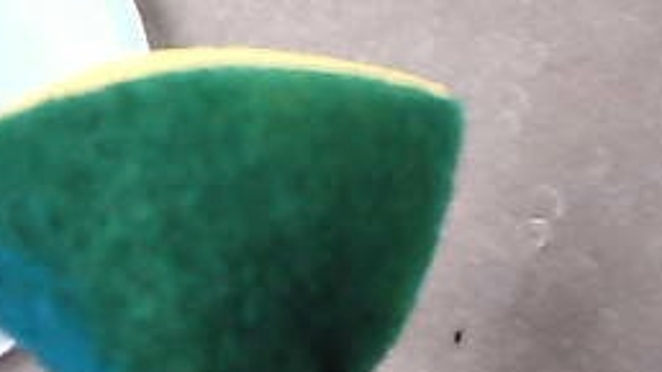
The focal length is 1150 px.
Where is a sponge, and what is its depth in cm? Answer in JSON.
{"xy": [196, 227], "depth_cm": 10.0}
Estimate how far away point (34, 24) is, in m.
0.390
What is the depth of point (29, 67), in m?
0.385
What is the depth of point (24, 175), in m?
0.103
